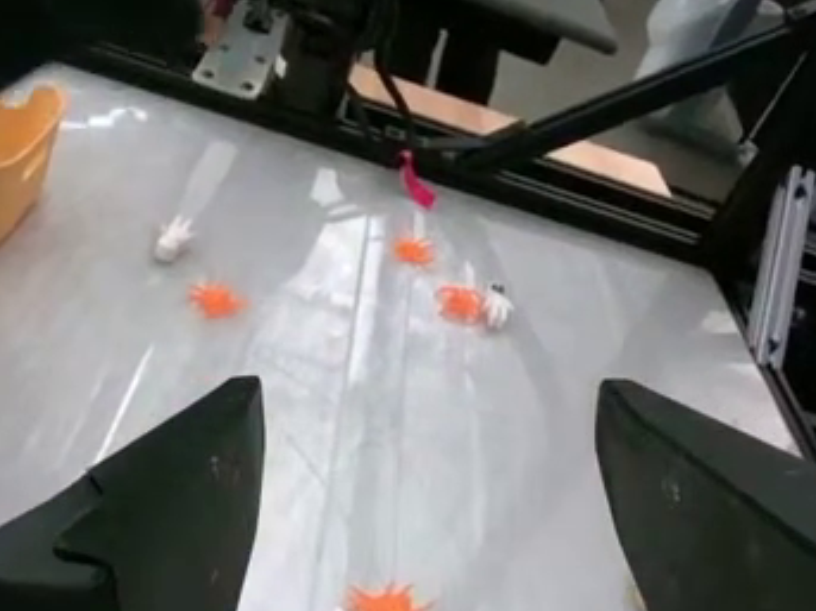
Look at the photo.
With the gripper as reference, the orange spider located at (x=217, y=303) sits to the left.
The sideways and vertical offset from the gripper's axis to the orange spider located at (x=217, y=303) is 89 millimeters left and 98 millimeters down.
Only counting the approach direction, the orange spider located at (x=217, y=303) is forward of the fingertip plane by 286 millimeters.
